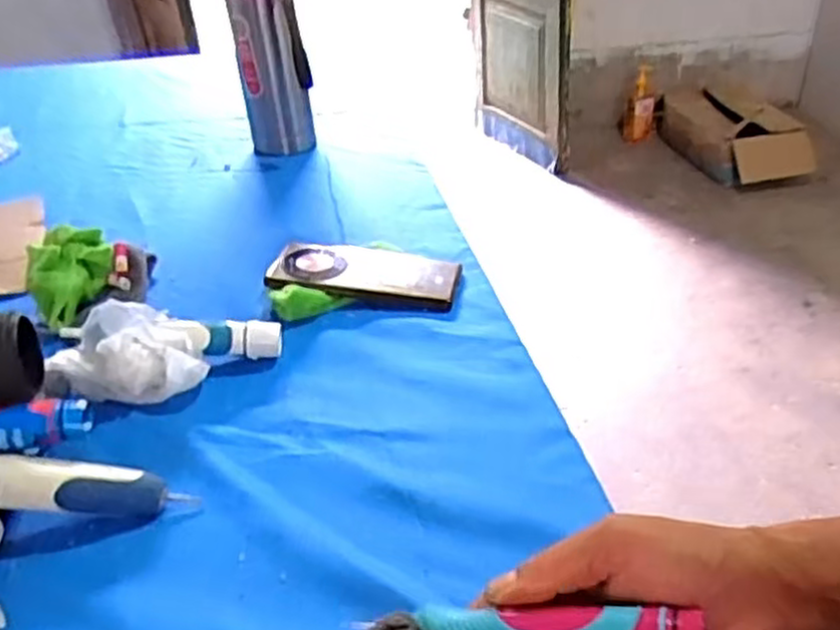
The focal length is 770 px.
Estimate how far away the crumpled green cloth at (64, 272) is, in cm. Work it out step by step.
Edges: (58, 225), (58, 331)
True size ≈ 9.0 cm
Size in the image = 331 - 225 = 106 px
Distance from the camera = focal length * true size / size in the image = 770 * 9.0 / 106 = 65.4 cm
